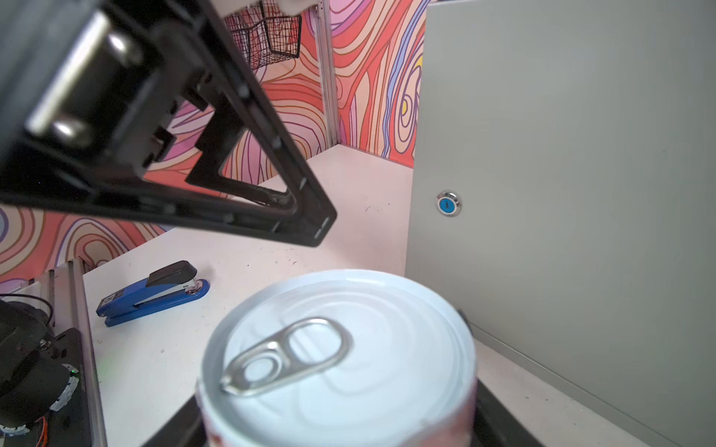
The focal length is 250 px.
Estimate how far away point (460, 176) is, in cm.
23.6
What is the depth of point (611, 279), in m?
0.195
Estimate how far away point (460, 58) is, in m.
0.190
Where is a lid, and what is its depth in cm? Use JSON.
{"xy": [396, 384], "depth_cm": 6.0}
